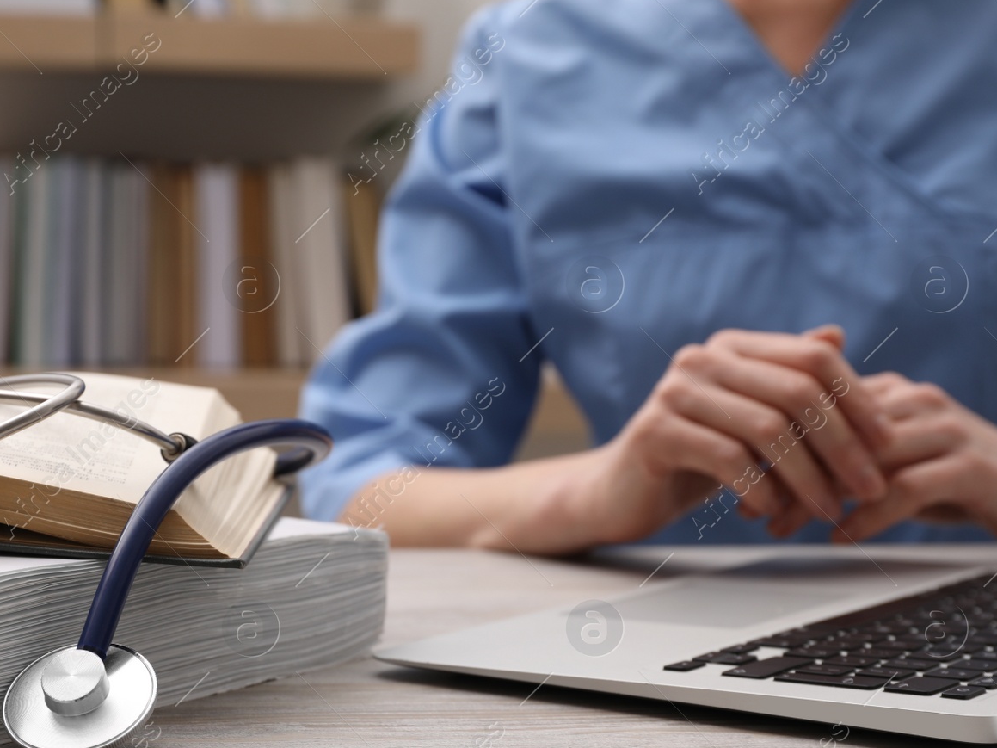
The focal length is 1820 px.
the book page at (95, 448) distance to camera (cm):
60.1
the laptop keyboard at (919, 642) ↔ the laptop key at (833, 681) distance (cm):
7.5
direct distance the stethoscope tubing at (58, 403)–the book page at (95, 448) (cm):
2.3
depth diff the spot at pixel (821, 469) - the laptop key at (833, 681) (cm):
27.2
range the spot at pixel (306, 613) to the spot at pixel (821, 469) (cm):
31.2
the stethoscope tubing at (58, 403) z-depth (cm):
58.5
